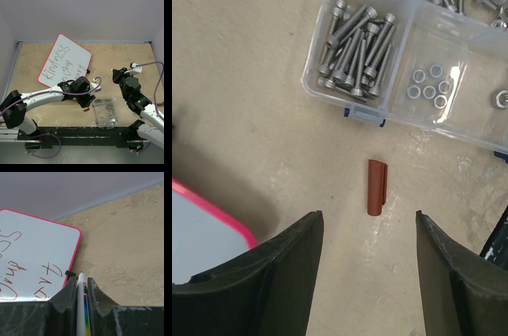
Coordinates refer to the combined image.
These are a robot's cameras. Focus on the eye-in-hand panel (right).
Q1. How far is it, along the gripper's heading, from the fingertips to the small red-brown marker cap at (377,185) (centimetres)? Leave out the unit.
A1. 5.8

